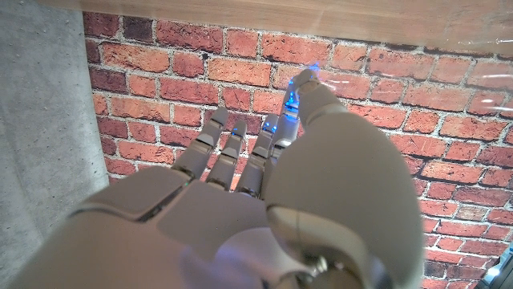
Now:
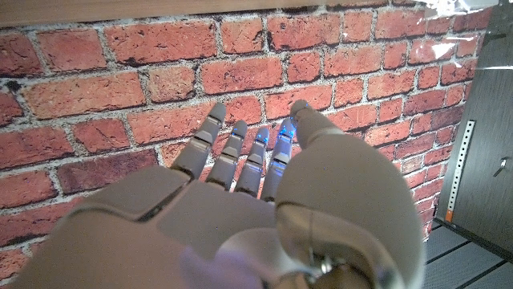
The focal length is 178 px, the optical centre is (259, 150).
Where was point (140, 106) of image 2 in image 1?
[264, 87]
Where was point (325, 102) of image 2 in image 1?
[395, 123]
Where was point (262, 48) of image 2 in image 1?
[359, 69]
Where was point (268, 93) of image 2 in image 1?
[351, 103]
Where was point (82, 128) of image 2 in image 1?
[227, 90]
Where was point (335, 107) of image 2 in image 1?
[403, 130]
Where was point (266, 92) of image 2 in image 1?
[350, 102]
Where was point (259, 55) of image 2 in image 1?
[355, 74]
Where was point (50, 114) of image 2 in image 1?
[215, 77]
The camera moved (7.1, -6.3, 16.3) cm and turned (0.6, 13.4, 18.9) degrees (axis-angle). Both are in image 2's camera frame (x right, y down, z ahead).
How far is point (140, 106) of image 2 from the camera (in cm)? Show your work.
Match in image 1: (264, 87)
Lens distortion: small
Corrected for the turn = (264, 87) rotated by (-0.6, -13.4, -18.9) degrees = (201, 96)
Disparity in x = 201 - 140 = 61 px
Pixels from centre = 201 - 259 = -58 px
Depth = (focal length * move right - pixels from centre * move ahead) / disparity = (178 * 7.1 - (-58) * 16.3) / 61 = (1263.8 - (-945.4)) / 61 = 2209.2 / 61 = 36.2 cm
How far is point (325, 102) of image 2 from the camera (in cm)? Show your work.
Match in image 1: (395, 123)
Lens distortion: small
Corrected for the turn = (395, 123) rotated by (-0.6, -13.4, -18.9) degrees = (326, 97)
Disparity in y = 97 - 102 = -5 px, too small to triangulate
Depth by eye ≈ 46.7 cm
